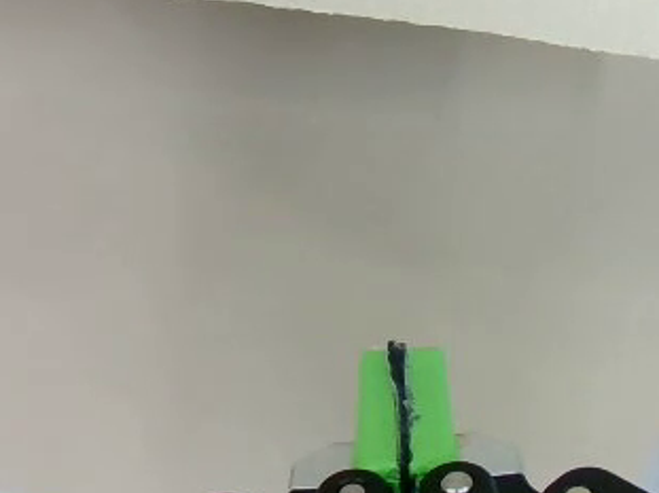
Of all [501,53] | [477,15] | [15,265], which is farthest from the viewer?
[15,265]

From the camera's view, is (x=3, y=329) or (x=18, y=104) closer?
(x=18, y=104)

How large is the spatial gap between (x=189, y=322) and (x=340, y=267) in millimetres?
92

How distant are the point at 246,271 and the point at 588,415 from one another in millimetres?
239

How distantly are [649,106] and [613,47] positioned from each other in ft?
0.419

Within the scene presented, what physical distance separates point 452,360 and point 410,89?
0.543 ft

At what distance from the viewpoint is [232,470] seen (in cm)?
47.9

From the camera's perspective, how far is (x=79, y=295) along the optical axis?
423 millimetres

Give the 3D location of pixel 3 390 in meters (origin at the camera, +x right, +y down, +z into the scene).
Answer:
(-0.205, 0.094, 0.452)

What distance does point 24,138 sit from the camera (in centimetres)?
38.3

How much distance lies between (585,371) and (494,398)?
5.9cm

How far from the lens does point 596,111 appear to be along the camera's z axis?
385mm

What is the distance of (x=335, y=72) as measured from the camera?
14.72 inches

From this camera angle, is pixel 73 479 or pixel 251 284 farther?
pixel 73 479

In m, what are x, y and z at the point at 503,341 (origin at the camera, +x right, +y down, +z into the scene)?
(0.102, 0.057, 0.443)

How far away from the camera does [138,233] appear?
408mm

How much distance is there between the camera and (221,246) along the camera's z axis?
41.2 centimetres

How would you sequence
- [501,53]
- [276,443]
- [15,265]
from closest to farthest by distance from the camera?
[501,53], [15,265], [276,443]

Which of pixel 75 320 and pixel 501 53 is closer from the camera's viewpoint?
pixel 501 53

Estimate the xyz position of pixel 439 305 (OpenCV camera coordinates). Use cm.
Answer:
(6.2, 3.4, 43.1)

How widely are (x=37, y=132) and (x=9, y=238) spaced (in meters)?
0.067

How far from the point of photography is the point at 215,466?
0.478 meters

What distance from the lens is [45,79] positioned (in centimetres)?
37.0
